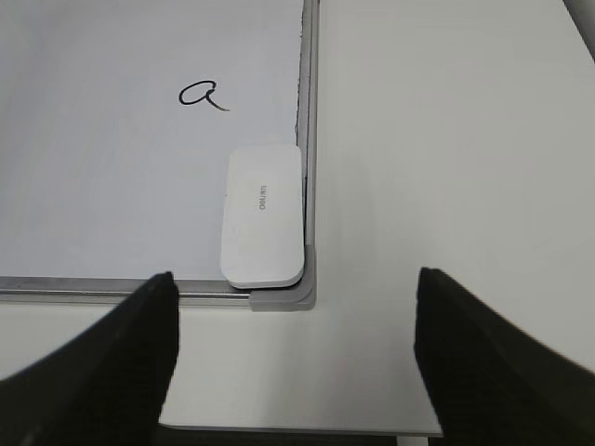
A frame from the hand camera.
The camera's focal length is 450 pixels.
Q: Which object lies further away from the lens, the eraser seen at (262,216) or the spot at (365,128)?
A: the spot at (365,128)
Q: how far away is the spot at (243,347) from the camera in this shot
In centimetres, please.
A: 33.1 cm
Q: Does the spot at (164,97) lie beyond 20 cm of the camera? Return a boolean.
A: true
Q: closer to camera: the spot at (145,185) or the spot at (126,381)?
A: the spot at (126,381)
